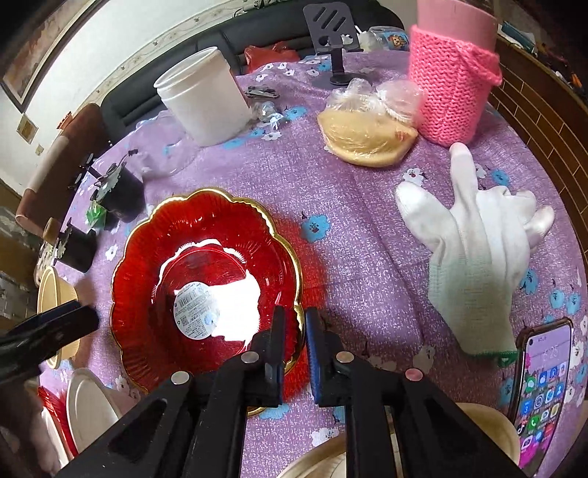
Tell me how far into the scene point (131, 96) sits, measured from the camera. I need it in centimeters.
Approximately 83 centimeters.
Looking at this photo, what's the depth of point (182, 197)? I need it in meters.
Approximately 0.15 meters.
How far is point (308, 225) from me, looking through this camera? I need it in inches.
Approximately 6 inches.
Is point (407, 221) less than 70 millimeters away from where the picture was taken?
No.
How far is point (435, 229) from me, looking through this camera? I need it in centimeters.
Approximately 12 centimeters.
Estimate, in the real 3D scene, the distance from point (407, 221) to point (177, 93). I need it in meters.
Approximately 0.24 meters.
